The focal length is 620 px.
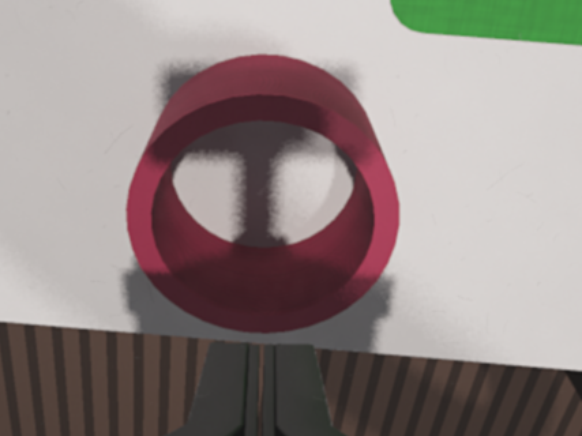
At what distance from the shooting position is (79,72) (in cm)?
23.1

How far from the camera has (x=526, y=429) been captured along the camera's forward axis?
1216 millimetres

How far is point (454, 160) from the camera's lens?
0.831 feet

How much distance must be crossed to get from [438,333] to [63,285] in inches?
6.93

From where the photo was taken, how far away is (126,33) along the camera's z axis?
0.224 metres

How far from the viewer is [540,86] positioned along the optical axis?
239 mm

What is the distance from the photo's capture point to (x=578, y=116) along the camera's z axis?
246mm

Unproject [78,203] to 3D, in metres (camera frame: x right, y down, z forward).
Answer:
(-0.090, -0.006, 0.257)

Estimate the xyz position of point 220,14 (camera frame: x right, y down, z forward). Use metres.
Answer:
(-0.026, -0.073, 0.222)

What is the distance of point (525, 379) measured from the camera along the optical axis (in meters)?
1.151

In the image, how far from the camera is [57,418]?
3.849 ft

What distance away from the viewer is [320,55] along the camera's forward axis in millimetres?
231

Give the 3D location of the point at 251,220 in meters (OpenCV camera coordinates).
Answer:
(-0.017, 0.001, 0.264)
